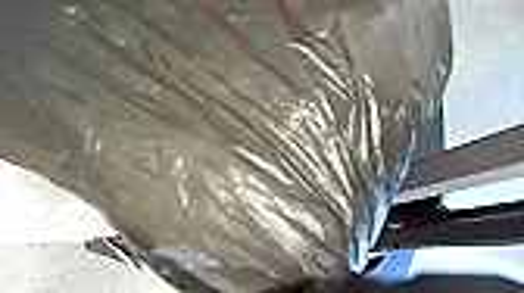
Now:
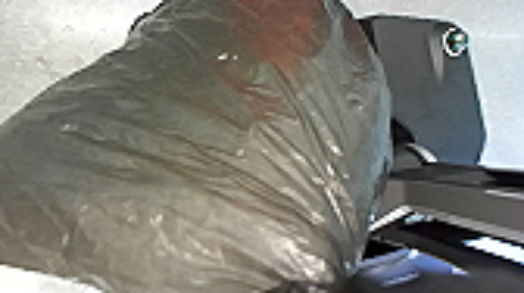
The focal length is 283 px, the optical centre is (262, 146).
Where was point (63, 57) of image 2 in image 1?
out of view
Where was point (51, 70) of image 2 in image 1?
out of view
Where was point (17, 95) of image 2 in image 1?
out of view
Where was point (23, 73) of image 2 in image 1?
out of view
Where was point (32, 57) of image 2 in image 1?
out of view
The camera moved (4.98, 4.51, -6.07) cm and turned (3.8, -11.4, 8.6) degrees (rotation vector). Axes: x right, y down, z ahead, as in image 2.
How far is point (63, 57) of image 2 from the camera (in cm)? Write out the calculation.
Match in image 1: out of view, so can't triangulate
Depth ≈ 64.1 cm
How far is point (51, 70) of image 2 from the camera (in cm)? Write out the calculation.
Match in image 1: out of view, so can't triangulate
Depth ≈ 63.3 cm
